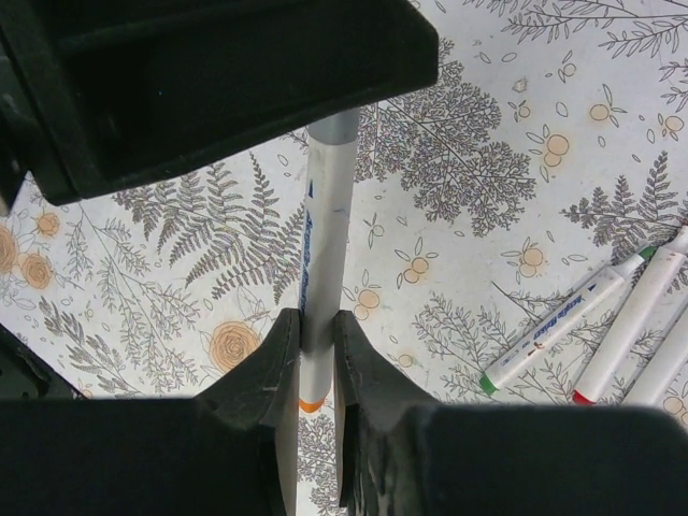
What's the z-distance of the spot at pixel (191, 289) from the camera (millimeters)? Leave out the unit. 311
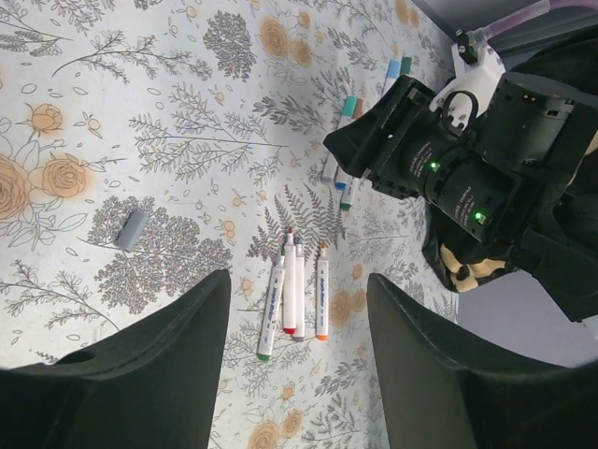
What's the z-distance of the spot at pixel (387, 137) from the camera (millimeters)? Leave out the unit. 364
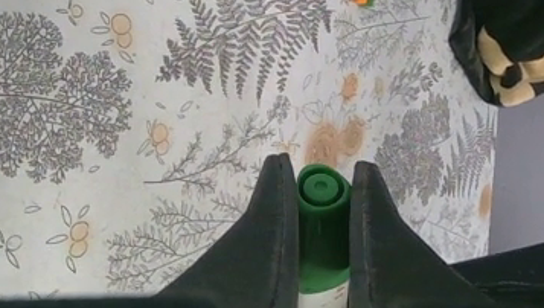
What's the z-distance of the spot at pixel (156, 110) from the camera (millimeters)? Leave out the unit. 334
